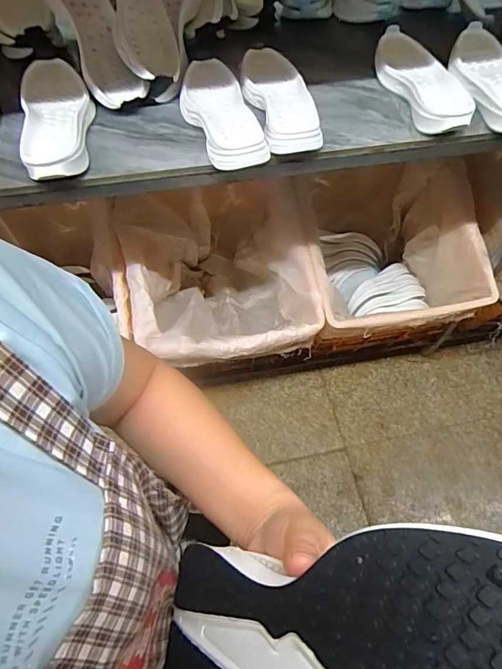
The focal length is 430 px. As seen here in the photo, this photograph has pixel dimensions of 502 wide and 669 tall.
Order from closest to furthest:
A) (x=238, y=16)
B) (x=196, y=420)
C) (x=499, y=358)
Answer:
1. (x=196, y=420)
2. (x=238, y=16)
3. (x=499, y=358)

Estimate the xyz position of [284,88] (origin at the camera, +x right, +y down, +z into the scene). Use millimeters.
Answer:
(61, -446, 769)

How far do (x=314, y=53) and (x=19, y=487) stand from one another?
979mm

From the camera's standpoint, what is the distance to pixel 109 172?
2.242ft

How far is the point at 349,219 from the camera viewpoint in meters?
1.510

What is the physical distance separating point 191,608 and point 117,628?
0.050 metres

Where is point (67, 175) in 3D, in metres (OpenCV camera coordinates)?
(-0.277, -0.240, 0.642)

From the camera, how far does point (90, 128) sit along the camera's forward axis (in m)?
0.737

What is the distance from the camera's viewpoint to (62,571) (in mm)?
215

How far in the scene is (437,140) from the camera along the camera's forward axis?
744 millimetres

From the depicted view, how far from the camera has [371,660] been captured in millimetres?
169

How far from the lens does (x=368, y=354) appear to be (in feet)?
4.949

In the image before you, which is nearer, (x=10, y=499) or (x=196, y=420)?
(x=10, y=499)

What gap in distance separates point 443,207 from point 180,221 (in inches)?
31.32

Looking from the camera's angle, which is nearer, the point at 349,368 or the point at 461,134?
the point at 461,134

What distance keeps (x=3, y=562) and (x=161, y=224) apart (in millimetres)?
1073

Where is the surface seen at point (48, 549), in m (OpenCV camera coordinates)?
(-0.101, 0.107, 0.213)

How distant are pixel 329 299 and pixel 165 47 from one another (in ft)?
2.119

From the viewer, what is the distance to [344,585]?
0.618 feet

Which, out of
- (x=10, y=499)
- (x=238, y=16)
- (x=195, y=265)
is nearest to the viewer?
(x=10, y=499)

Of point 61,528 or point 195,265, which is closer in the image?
point 61,528

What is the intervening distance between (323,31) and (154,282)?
2.243 feet

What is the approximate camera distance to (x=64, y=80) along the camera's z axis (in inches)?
29.70
